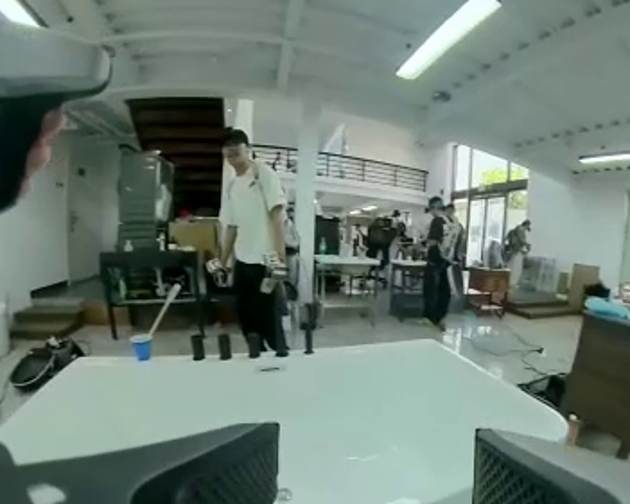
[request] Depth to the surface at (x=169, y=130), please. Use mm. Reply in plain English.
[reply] The depth of the surface at (x=169, y=130) is 3539 millimeters.
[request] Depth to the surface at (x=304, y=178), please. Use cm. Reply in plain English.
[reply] In this image, the depth of the surface at (x=304, y=178) is roughly 321.4 centimeters.
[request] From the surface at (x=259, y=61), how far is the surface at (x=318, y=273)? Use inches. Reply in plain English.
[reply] The surface at (x=259, y=61) and the surface at (x=318, y=273) sit about 97.4 inches from each other.
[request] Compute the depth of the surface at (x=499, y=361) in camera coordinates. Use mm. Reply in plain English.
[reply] Along the camera's viewing axis, the surface at (x=499, y=361) is 1988 millimeters out.
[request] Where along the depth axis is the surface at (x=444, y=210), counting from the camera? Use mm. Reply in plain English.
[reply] The surface at (x=444, y=210) lies at roughly 2980 millimeters from the camera.
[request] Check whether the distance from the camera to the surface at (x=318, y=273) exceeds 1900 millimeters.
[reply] yes
